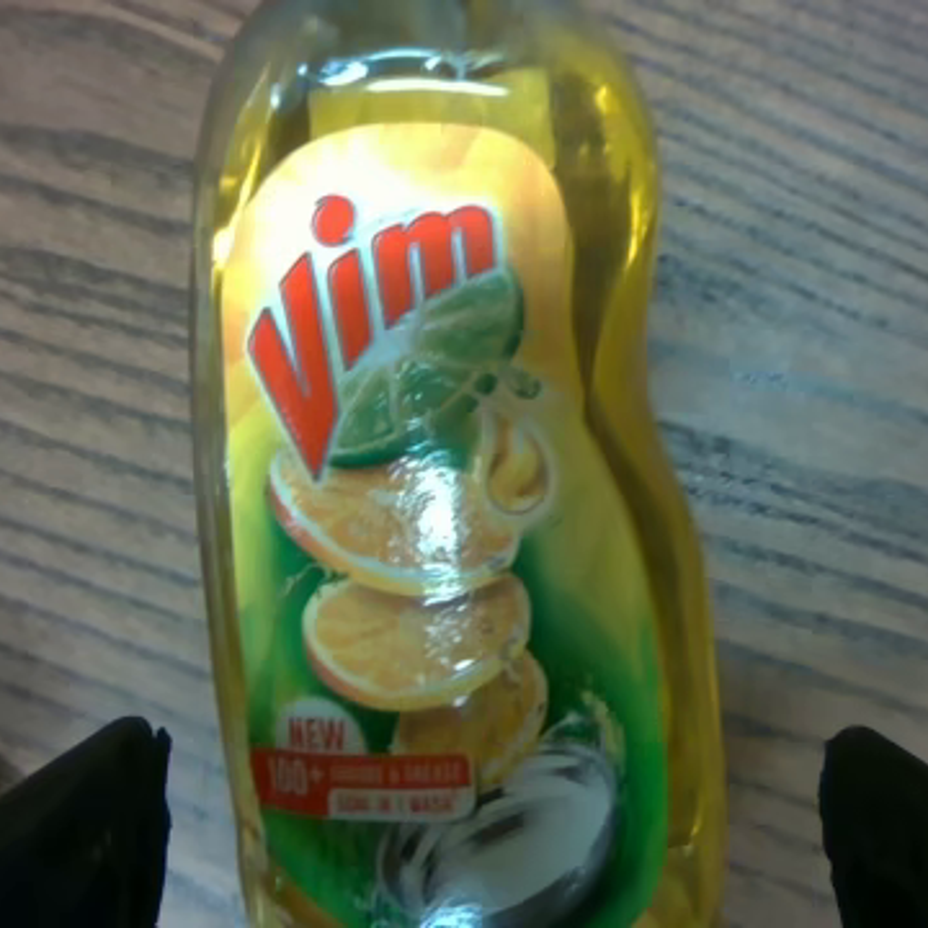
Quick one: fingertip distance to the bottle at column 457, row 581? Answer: ~2.4 cm
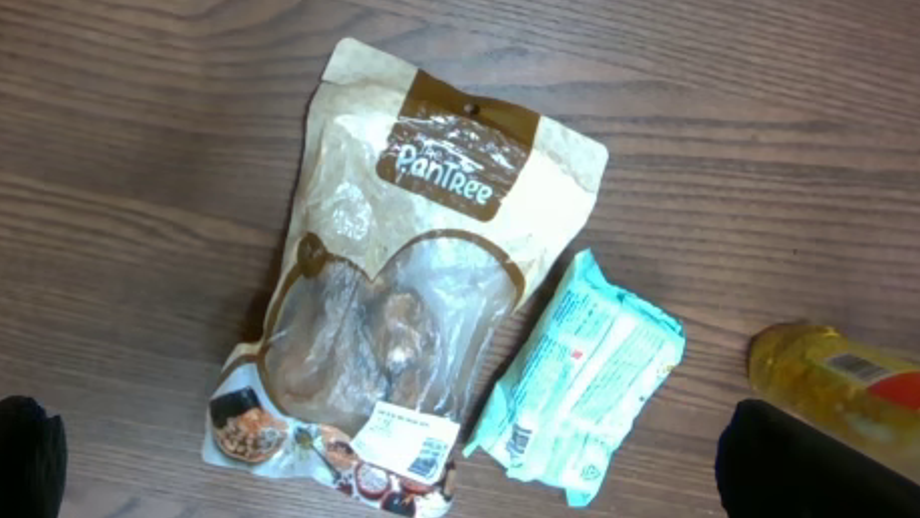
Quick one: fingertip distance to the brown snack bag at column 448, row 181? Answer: ~25.0 cm
